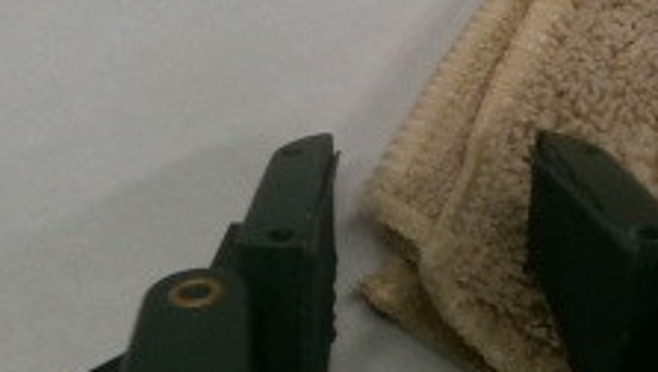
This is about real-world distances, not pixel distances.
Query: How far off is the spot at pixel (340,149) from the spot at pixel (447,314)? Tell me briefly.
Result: I'd say 1.7 in.
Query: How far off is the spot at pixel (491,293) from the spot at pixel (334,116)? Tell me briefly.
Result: I'd say 1.9 in.
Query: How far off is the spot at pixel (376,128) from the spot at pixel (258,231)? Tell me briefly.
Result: I'd say 2.2 in.
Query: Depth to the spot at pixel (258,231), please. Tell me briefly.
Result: That's 2.9 in.
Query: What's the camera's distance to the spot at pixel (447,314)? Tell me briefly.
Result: Roughly 3.5 in from the viewpoint.
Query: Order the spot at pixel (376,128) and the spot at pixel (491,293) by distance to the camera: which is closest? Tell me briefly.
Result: The spot at pixel (491,293) is nearer the lens.
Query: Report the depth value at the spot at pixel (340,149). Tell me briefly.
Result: I'd say 4.8 in.
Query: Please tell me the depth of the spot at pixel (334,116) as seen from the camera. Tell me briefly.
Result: Close to 4.8 in.
